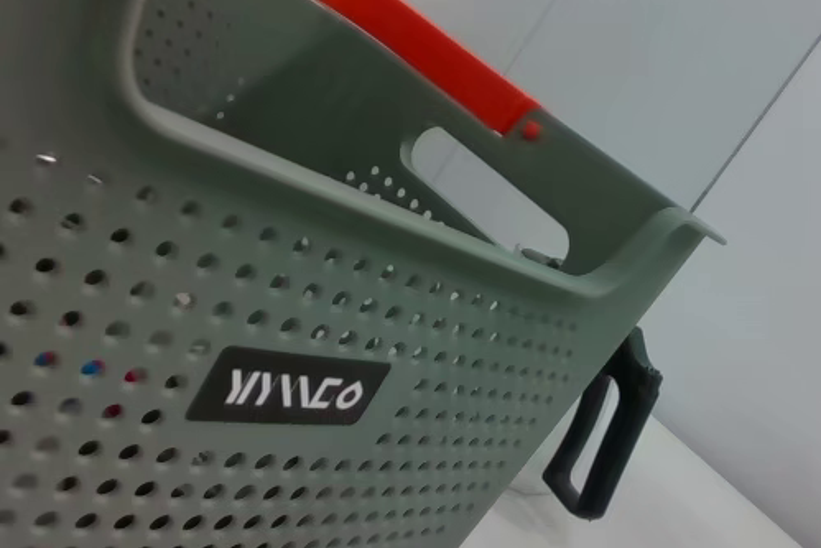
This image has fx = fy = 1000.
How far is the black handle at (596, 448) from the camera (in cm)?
55.2
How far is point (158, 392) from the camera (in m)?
0.224
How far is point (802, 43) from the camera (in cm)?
91.1
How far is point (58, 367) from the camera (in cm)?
20.4
